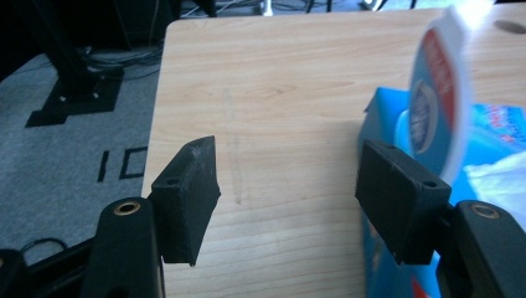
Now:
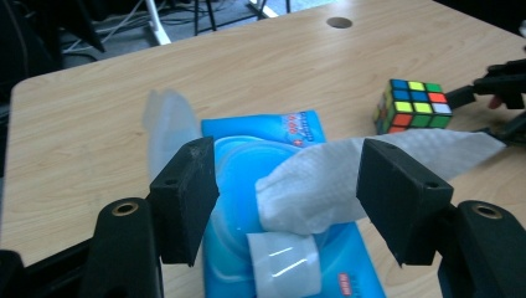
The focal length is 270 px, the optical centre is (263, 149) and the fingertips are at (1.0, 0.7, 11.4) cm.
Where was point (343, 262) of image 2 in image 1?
out of view
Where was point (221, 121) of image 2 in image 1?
[397, 93]
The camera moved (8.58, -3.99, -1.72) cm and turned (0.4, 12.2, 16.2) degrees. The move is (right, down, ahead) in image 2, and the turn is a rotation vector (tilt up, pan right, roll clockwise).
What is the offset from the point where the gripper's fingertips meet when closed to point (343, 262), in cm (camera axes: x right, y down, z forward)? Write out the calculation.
In image 1: out of view, so can't triangulate
Estimated depth: about 16.6 cm
Right of the camera = (x - centre x) * depth / focal length = (343 - 263) * 16.6 / 270 = 4.9 cm
Down from the camera = (y - centre y) * depth / focal length = (262 - 149) * 16.6 / 270 = 6.9 cm
From the fingertips = (right, down, depth) - fingertips = (4.9, 6.9, 16.6) - (1.0, 0.7, 11.4) = (3.9, 6.2, 5.2) cm
Between the fingers? no
